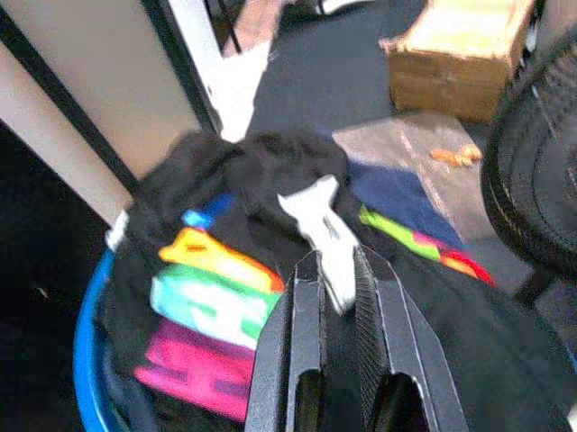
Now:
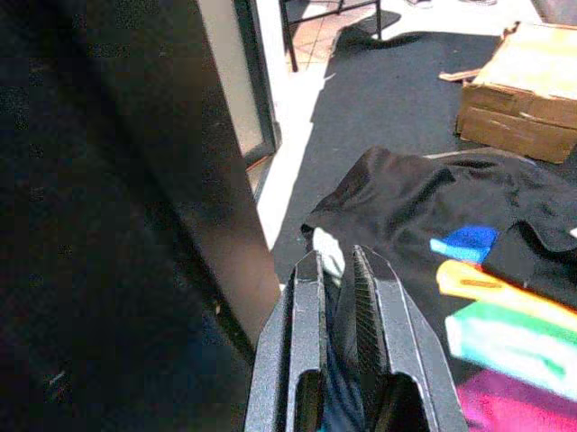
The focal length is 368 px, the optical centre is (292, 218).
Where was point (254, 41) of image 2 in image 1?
[170, 32]
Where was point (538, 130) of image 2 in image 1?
[463, 91]
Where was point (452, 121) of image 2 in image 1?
[388, 89]
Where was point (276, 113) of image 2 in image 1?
[211, 101]
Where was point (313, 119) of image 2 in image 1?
[255, 101]
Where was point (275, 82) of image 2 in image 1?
[205, 69]
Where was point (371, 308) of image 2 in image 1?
on the gripper
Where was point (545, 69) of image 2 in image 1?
[465, 29]
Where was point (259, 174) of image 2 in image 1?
hidden
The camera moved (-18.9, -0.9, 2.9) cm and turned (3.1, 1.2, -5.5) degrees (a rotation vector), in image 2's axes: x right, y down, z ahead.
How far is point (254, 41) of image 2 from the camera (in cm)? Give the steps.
Match in image 1: (170, 32)
Lens distortion: small
Without the rotation = (170, 32) rotated by (-3.1, -1.2, 5.5) degrees = (182, 44)
Parallax in x = 182 − 254 = -72 px
Pixels from centre = 182 − 292 = -110 px
Depth = (focal length × move right − pixels from centre × move ahead) ÷ parallax = (368 × (-18.9) − (-110) × 2.9) ÷ (-72) = (-6955.2 − (-319)) ÷ (-72) = -6636.2 ÷ (-72) = 92.2 cm
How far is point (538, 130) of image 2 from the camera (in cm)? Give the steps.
Match in image 1: (463, 91)
Lens distortion: small
Without the rotation = (463, 91) rotated by (-3.1, -1.2, 5.5) degrees = (461, 130)
Parallax in x = 461 − 538 = -77 px
Pixels from centre = 461 − 292 = 169 px
Depth = (focal length × move right − pixels from centre × move ahead) ÷ parallax = (368 × (-18.9) − 169 × 2.9) ÷ (-77) = (-6955.2 − 490.1) ÷ (-77) = -7445.3 ÷ (-77) = 96.7 cm
